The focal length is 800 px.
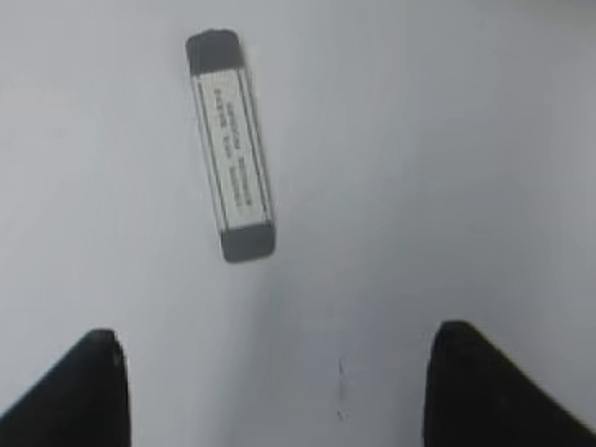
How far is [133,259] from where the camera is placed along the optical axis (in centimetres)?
21.1

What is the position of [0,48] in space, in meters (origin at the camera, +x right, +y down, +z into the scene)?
(-0.076, -0.045, 0.207)

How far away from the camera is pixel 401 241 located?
0.723 ft

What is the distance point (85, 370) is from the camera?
0.333 feet

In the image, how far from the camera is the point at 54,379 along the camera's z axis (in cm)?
9.9

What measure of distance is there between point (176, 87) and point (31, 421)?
0.445 feet

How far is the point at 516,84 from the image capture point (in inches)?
8.86

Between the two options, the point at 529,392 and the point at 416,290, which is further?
the point at 416,290

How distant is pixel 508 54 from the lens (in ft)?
0.74

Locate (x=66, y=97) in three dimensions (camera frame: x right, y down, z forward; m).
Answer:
(-0.060, -0.033, 0.209)

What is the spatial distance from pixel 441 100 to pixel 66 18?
0.336 ft

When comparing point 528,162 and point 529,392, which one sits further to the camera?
point 528,162

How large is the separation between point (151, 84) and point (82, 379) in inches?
4.97

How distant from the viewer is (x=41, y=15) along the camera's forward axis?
0.21 meters

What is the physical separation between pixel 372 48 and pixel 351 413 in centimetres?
10.0

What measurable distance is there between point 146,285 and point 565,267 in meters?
0.12

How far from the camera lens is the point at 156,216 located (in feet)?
0.69

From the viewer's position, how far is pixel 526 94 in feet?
0.74

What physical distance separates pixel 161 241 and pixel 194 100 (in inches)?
1.50

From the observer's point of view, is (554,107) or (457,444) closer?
(457,444)

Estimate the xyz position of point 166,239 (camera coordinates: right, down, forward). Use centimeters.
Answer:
(-3.5, 0.4, 21.2)
